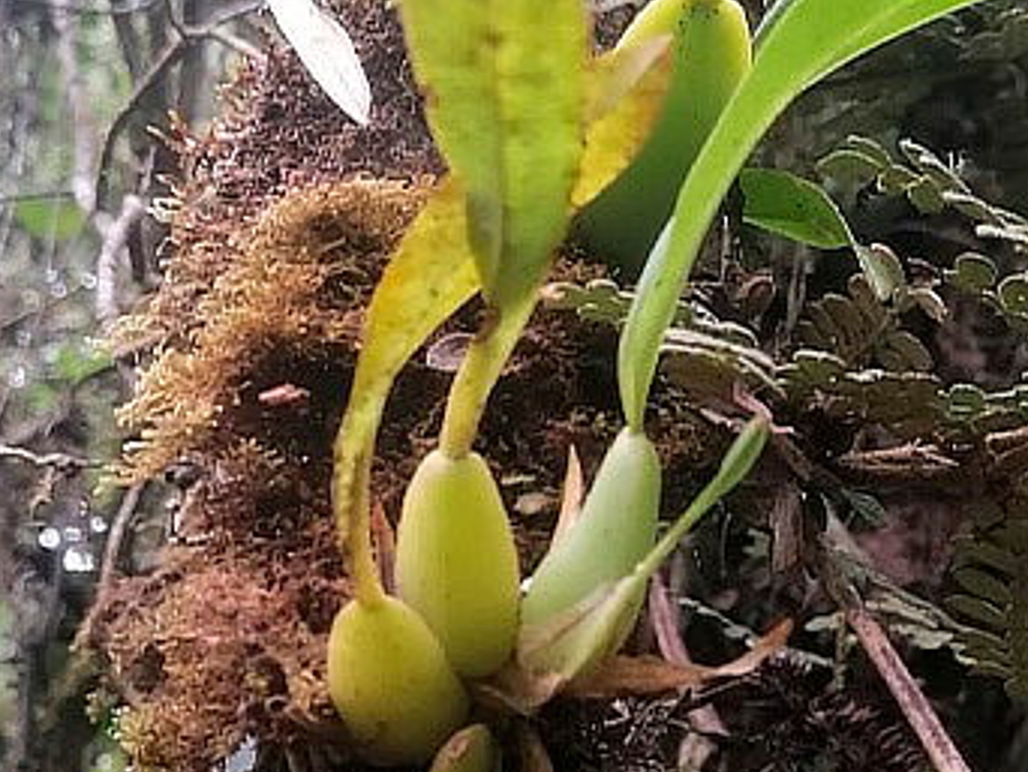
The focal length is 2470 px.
[request] Estimate the camera's range to the yellowing leaf seen at (389, 349).
[reply] About 15 inches
